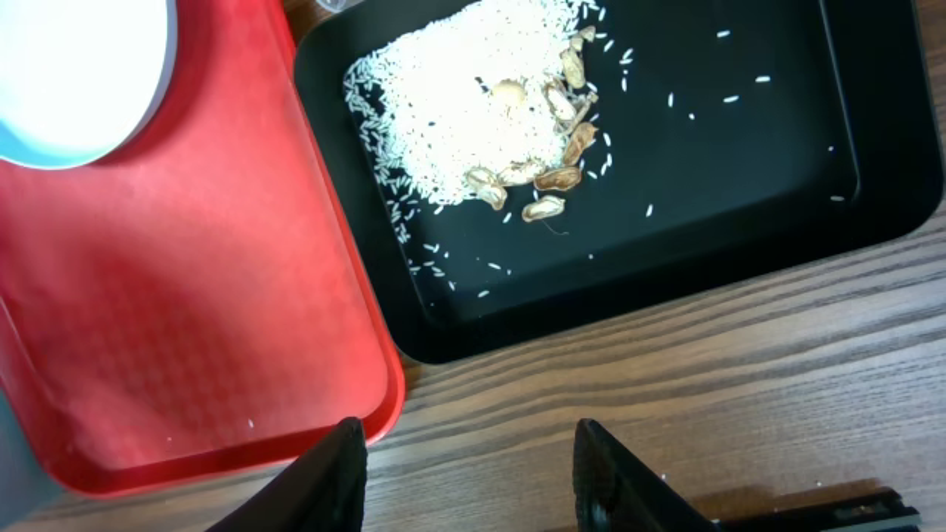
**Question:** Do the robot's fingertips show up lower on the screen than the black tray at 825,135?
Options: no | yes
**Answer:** yes

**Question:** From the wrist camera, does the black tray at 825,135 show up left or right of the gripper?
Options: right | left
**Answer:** right

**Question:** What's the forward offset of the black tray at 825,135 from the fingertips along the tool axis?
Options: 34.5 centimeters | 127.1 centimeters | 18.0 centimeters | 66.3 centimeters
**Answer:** 18.0 centimeters

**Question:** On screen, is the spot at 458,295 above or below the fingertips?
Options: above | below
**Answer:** above

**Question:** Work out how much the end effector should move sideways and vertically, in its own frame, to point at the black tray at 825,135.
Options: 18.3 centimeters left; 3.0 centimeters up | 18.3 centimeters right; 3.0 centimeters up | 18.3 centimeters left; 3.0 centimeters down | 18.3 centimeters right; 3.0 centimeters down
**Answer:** 18.3 centimeters right; 3.0 centimeters up

